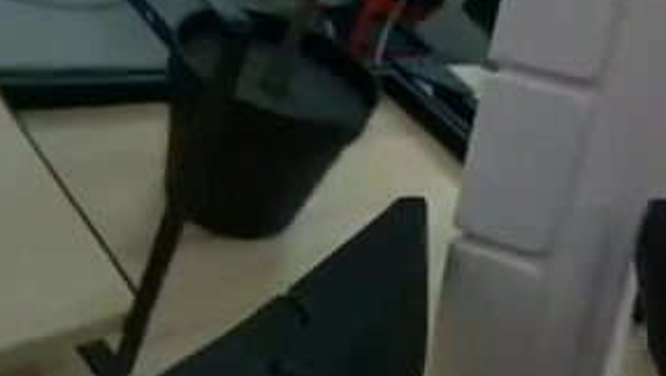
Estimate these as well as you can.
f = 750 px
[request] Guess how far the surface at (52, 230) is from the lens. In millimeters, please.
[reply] 335
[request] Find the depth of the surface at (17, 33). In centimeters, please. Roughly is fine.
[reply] 217
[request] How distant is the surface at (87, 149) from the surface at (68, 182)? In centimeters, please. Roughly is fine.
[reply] 3
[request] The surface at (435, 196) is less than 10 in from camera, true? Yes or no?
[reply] No
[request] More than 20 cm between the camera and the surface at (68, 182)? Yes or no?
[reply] Yes
